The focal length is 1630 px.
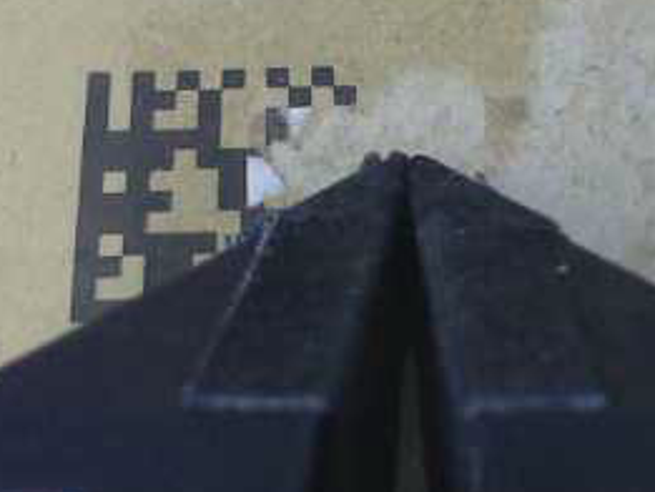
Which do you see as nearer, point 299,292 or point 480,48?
point 299,292

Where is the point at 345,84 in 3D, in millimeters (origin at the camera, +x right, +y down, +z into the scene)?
(2, -20, 205)

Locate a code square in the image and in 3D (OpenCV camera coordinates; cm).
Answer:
(176, 187), at (-1.8, -0.7, 19.9)

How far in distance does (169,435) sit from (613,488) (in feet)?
0.084

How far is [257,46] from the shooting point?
208 mm

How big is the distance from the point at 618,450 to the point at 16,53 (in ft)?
0.446

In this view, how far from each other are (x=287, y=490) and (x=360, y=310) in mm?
29

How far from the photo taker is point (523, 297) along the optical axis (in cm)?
11.6

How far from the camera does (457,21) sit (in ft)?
0.686

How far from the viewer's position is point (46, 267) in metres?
0.196

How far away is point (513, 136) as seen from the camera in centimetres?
20.0

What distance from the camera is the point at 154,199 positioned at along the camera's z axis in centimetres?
19.9

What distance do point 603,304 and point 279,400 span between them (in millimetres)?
27

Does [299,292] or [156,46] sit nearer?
[299,292]

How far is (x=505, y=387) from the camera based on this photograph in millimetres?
99

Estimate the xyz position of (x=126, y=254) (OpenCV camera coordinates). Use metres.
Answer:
(-0.024, 0.001, 0.196)

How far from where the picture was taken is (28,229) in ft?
0.650
